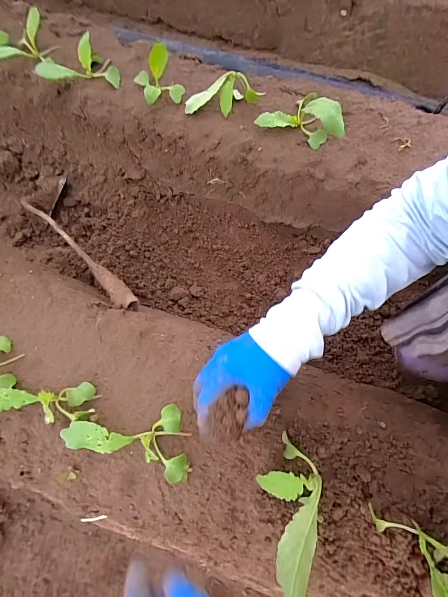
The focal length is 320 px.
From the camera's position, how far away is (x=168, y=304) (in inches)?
21.96

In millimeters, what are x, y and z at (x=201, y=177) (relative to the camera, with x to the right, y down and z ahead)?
(-39, -214, 573)

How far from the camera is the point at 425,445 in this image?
1.300ft

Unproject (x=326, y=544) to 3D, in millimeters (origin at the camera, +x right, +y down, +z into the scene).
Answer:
(111, 267, 352)

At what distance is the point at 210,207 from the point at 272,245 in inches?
5.34

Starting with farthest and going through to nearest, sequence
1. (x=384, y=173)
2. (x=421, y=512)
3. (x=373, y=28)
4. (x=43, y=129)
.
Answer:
(x=373, y=28) > (x=43, y=129) > (x=384, y=173) > (x=421, y=512)

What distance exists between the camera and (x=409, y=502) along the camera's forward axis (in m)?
0.36

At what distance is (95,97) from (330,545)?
719 millimetres

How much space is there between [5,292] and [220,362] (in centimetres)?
33.1

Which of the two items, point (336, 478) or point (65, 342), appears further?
point (65, 342)

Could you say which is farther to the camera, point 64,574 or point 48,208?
point 48,208

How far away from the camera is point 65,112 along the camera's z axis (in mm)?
562

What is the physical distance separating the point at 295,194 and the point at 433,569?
497 mm

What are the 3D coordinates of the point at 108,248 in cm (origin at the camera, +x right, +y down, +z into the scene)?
(-20.5, -8.9, 57.6)

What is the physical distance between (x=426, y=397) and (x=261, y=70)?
75.7 cm

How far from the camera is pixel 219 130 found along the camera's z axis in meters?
0.53

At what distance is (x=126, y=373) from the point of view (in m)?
0.42

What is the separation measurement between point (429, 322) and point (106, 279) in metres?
0.43

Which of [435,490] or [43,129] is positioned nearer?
[435,490]

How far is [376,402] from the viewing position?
0.44 m

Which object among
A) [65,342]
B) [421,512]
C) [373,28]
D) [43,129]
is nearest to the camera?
[421,512]

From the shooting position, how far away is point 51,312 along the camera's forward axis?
44.3 cm

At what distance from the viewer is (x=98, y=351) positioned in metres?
0.43
